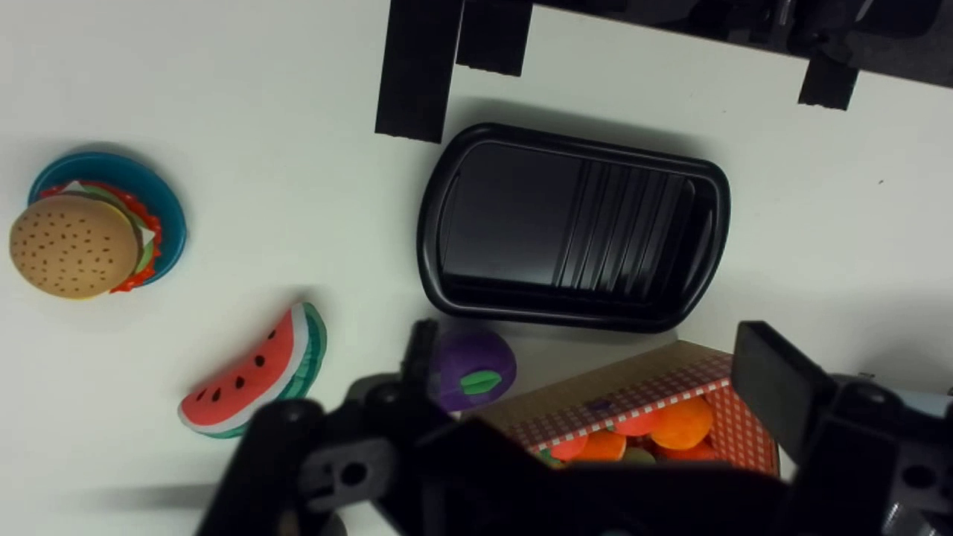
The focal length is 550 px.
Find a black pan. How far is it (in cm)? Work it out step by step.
Position in the image: (550, 222)
Edges: (419, 213), (723, 251)
Span in the image = √((723 − 419)² + (251 − 213)²) = 306 px
Real span ≈ 25.7 cm
Distance from the camera = focal length × real span / span in the image = 550 × 25.7 / 306 = 46.2 cm
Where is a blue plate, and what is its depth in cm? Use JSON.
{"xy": [173, 222], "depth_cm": 40.6}
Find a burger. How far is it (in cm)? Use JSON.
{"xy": [74, 246], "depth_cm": 35.3}
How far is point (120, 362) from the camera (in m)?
0.438
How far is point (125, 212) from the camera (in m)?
0.372
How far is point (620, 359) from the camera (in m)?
0.514
